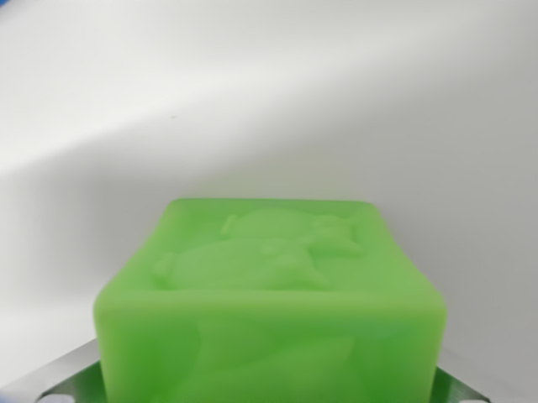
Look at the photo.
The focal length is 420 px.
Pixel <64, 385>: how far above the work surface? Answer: 44 millimetres
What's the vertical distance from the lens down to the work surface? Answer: 108 millimetres
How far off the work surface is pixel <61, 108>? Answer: 0 millimetres
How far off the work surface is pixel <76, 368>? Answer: 40 millimetres
